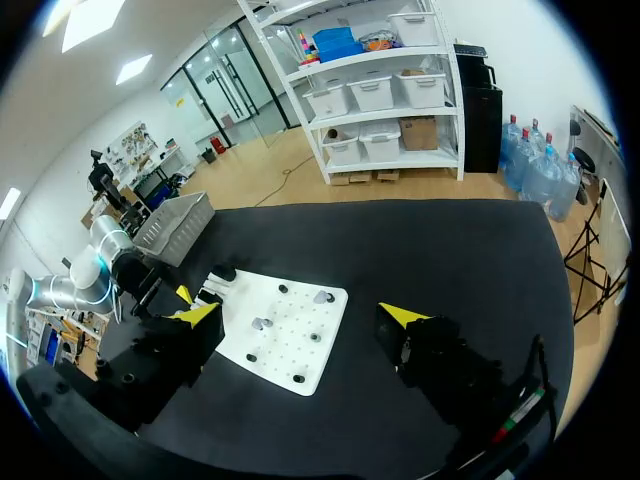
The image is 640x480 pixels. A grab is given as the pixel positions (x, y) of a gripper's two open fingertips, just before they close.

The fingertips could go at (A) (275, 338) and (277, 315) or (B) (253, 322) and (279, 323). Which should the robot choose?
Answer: B

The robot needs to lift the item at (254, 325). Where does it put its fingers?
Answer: [[252, 340], [278, 310]]

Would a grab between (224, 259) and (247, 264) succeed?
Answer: No

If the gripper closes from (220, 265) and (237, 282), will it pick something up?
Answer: Yes

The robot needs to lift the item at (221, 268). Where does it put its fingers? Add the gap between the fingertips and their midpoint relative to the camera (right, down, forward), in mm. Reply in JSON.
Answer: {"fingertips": [[221, 289], [232, 262]], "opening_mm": 64, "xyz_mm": [-157, 83, 390]}

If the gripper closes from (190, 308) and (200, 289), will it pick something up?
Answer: No

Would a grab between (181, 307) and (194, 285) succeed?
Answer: Yes

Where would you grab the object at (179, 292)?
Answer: [[182, 305], [191, 287]]

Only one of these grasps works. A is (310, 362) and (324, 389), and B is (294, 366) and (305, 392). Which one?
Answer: B

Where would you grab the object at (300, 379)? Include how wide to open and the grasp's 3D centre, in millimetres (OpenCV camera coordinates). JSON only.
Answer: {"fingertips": [[299, 391], [302, 368]], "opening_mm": 32, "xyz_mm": [-8, 184, 220]}

